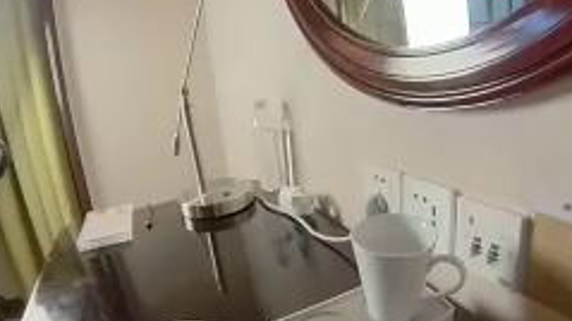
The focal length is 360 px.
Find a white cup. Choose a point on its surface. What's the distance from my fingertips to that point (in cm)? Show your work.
Where the fingertips would meet: at (236, 313), depth ~ 10.7 cm
White cup: at (393, 245), depth ~ 35.8 cm
Forward = object depth - fingertip depth = 35.8 - 10.7 = 25.1 cm
Right of the fingertips ~ 14.9 cm
Down from the fingertips ~ 5.3 cm
Total distance = sqrt(forward**2 + right**2 + down**2) = sqrt(25.1**2 + 14.9**2 + 5.3**2) = 29.7 cm
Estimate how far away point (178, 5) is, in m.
1.355
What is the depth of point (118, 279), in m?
0.562
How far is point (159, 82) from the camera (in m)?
1.378
